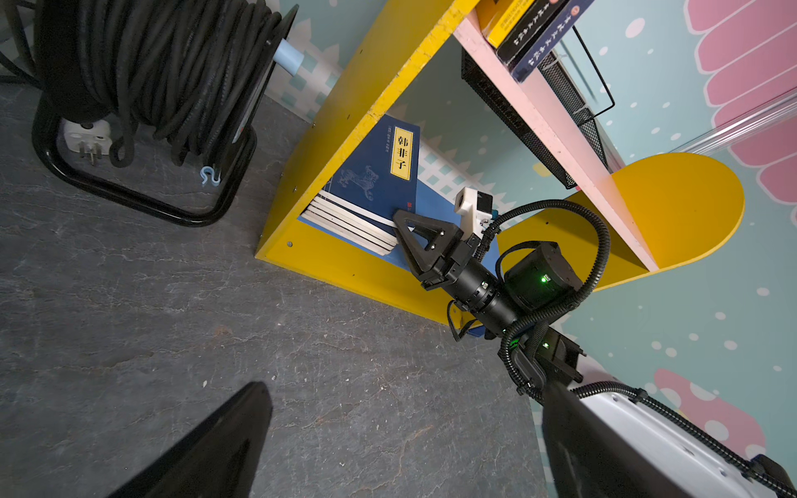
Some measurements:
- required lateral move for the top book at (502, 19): right
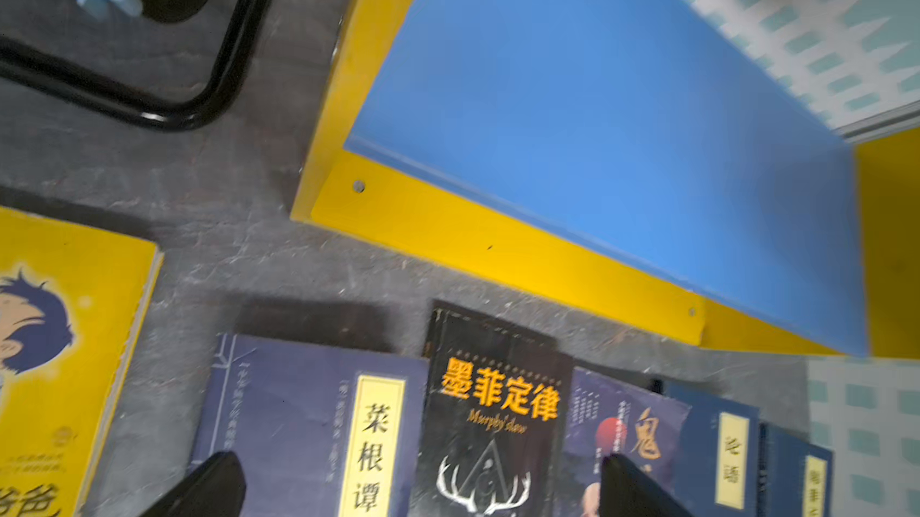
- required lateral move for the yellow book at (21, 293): left
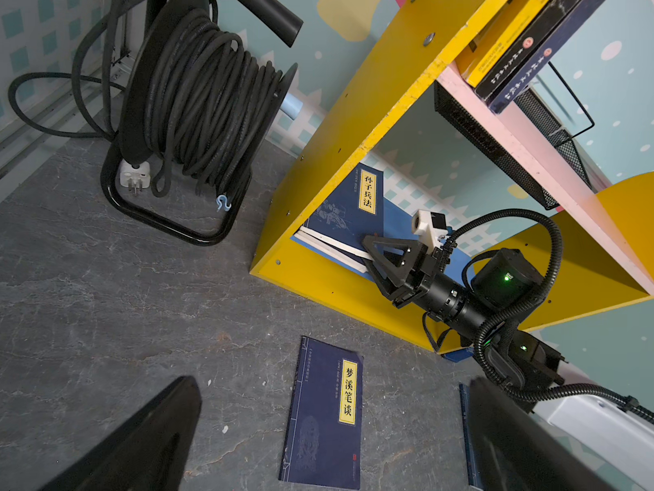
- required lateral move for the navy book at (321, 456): left
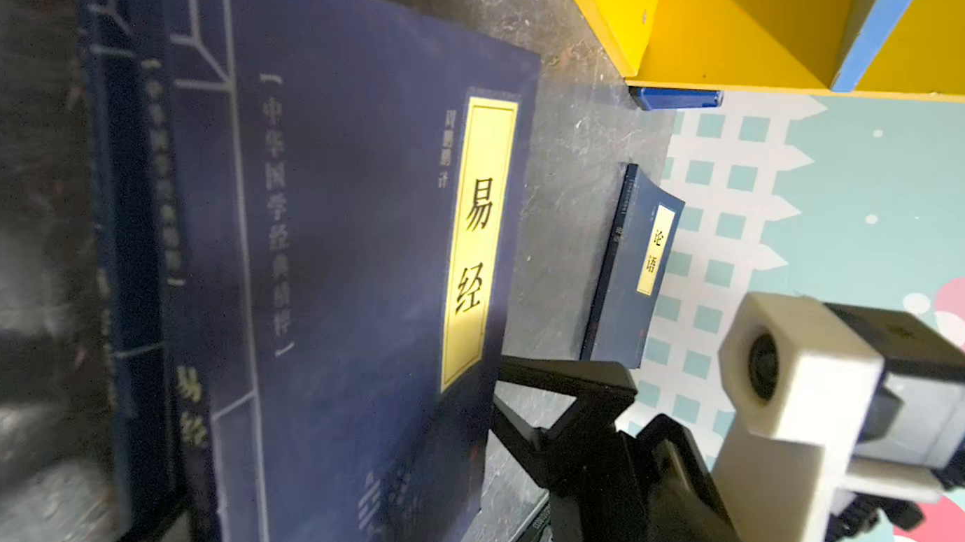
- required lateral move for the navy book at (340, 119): left
